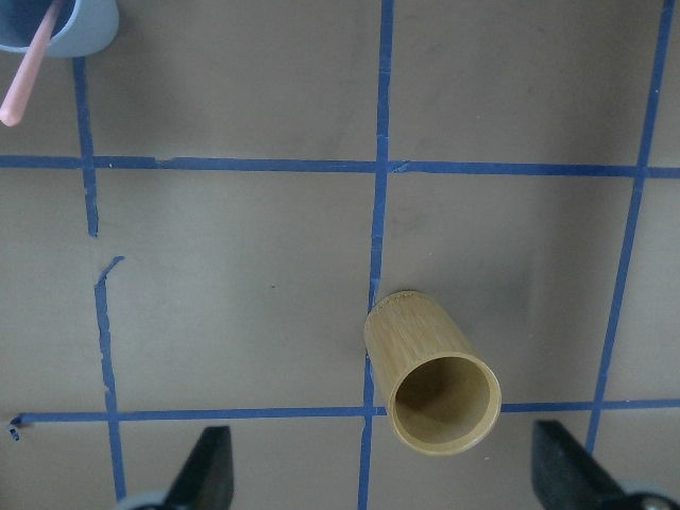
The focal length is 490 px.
(1) Would rotating the camera to the right push the blue cup further from the centre of view?
Solution: Yes
(2) Compared with the blue cup, which side edge of the frame is the cylinder at (440, 392) closer to, right or left?
Solution: Right
